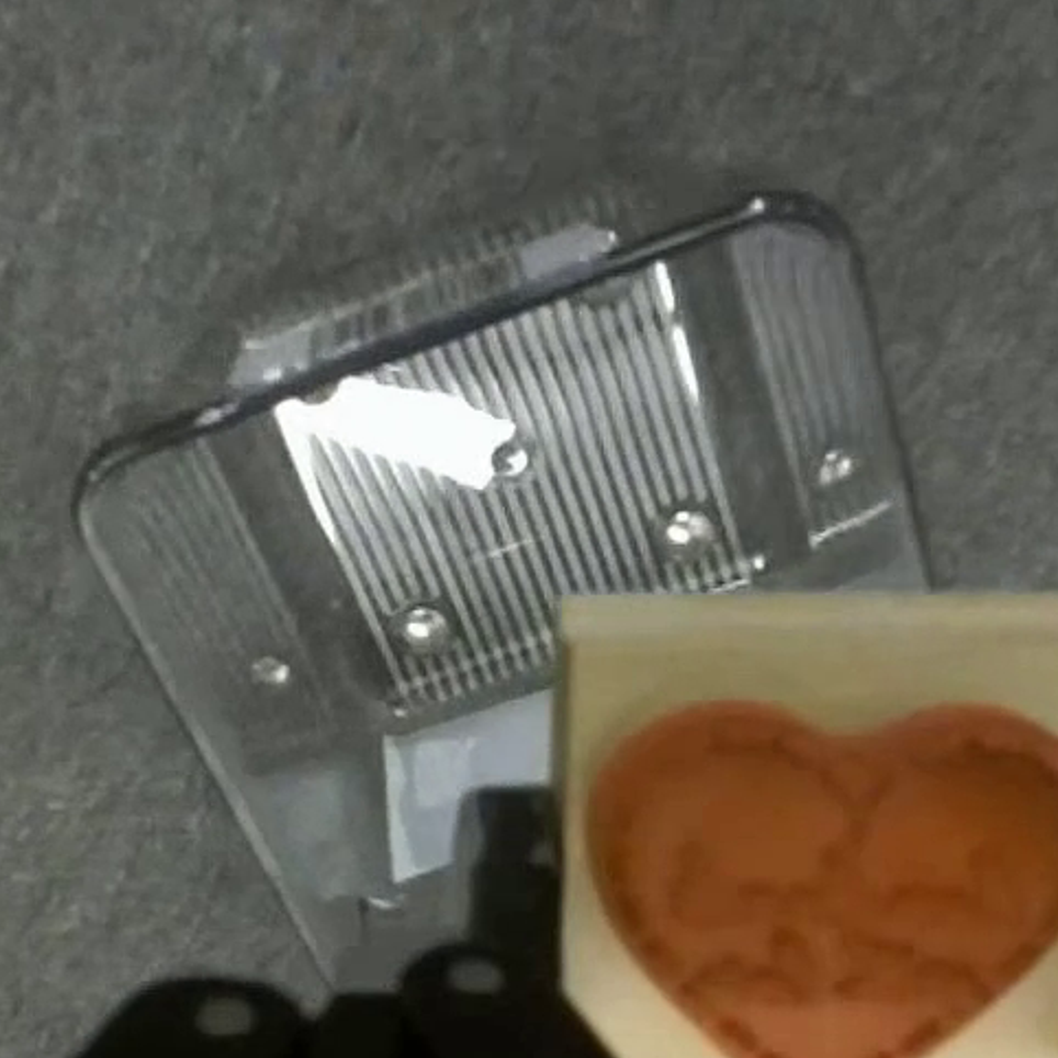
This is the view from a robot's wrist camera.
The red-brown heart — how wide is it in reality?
4.0 centimeters.

